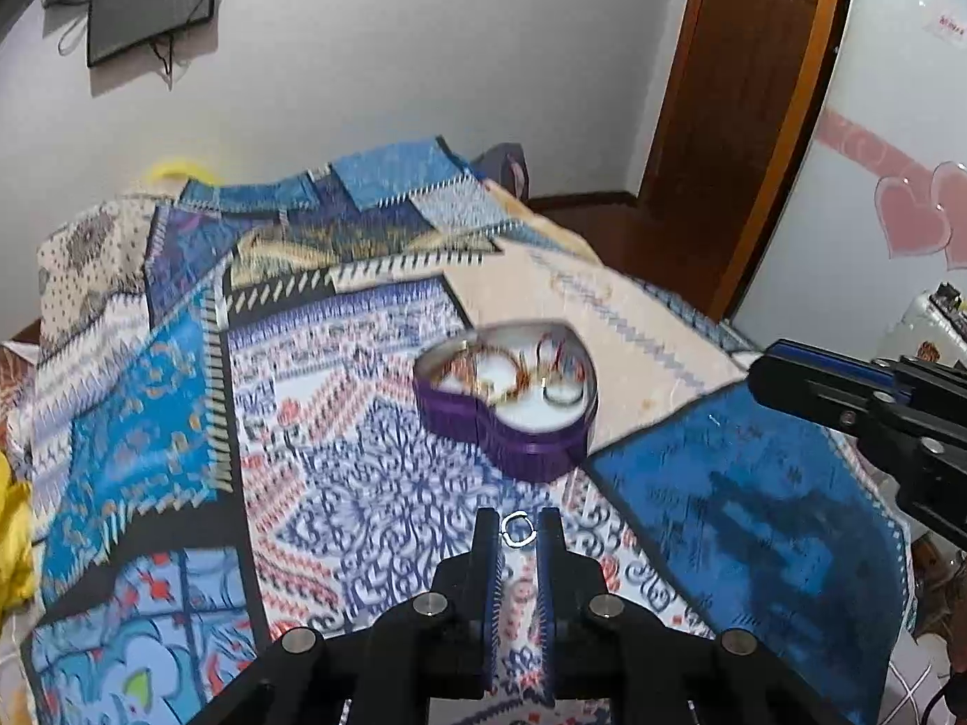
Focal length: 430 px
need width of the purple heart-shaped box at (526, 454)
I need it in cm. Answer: 9.1 centimetres.
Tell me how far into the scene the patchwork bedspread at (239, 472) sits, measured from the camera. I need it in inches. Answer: 7.4 inches.
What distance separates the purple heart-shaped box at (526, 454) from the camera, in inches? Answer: 7.8 inches.
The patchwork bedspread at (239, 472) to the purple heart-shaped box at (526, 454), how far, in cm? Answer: 15.0 centimetres.
